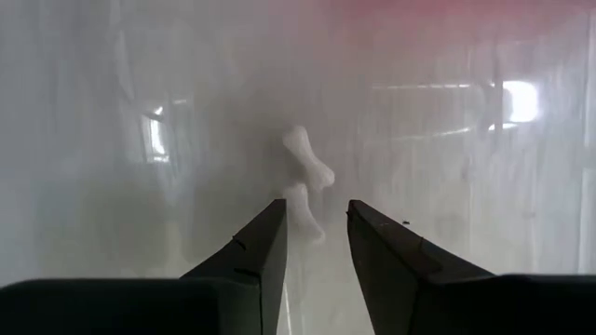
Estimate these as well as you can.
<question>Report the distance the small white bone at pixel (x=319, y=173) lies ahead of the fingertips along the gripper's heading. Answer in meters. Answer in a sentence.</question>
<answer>Along where the gripper points, the separation between its tips and the small white bone at pixel (x=319, y=173) is 0.015 m.</answer>
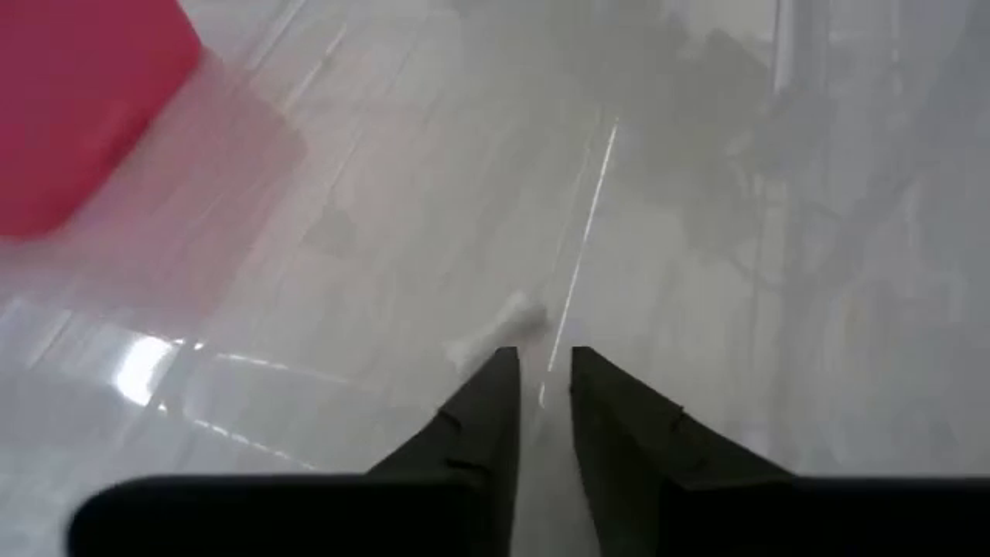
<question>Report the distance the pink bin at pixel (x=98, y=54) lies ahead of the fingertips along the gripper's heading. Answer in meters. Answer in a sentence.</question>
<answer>Along where the gripper points, the separation between its tips and the pink bin at pixel (x=98, y=54) is 0.089 m.</answer>
